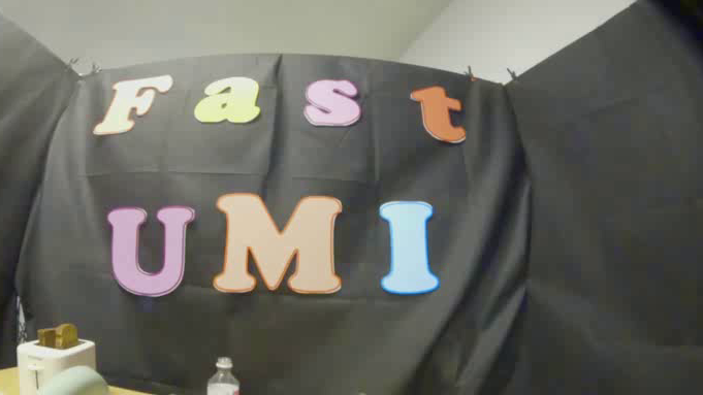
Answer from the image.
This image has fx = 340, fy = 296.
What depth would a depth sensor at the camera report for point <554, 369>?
It's 645 mm away.
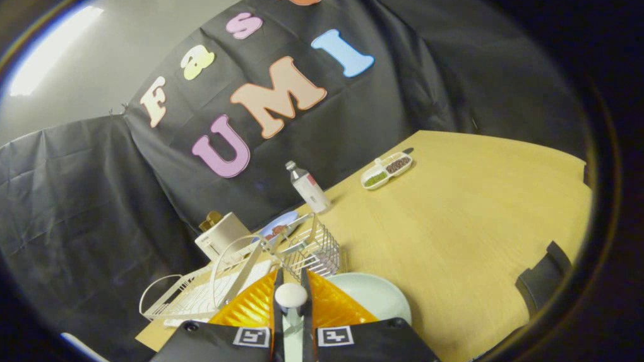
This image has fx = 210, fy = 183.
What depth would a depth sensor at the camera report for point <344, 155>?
It's 894 mm away.
